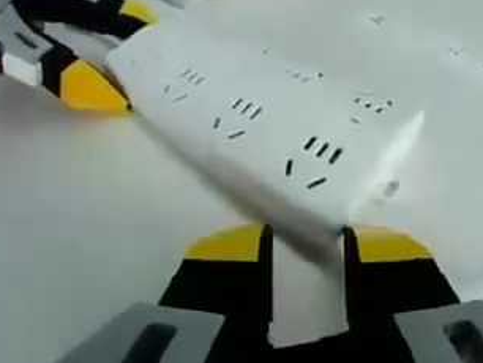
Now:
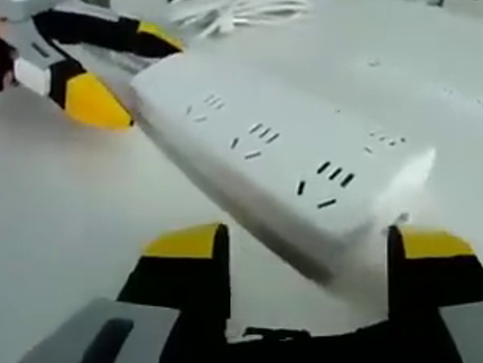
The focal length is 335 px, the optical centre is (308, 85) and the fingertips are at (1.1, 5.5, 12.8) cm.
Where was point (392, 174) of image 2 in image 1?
[381, 146]
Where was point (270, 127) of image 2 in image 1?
[251, 101]
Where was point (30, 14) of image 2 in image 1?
[8, 1]
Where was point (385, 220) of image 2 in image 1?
[376, 196]
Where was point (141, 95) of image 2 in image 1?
[117, 74]
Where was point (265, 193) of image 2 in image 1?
[253, 174]
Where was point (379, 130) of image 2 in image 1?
[366, 95]
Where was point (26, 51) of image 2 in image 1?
[11, 43]
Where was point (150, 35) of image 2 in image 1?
[129, 16]
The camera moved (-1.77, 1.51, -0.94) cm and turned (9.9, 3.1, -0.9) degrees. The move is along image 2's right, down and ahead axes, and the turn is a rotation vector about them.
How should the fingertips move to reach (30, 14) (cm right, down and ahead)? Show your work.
In image 1: (8, 1)
Lens distortion: too large to triangulate
Depth by eye: about 19.3 cm
Right of the camera: about -22.1 cm
Down from the camera: about -5.6 cm
Offset = (right, down, depth) - fingertips = (-22.1, -5.6, 19.3) - (1.1, 5.5, 12.8) = (-23.2, -11.1, 6.5) cm
Would the fingertips close on that exact spot? no
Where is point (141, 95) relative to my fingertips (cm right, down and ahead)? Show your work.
In image 1: (117, 74)
Lens distortion: too large to triangulate
Depth by eye: about 22.4 cm
Right of the camera: about -12.3 cm
Down from the camera: about 0.8 cm
Offset = (right, down, depth) - fingertips = (-12.3, 0.8, 22.4) - (1.1, 5.5, 12.8) = (-13.4, -4.7, 9.6) cm
Would the fingertips close on that exact spot? no
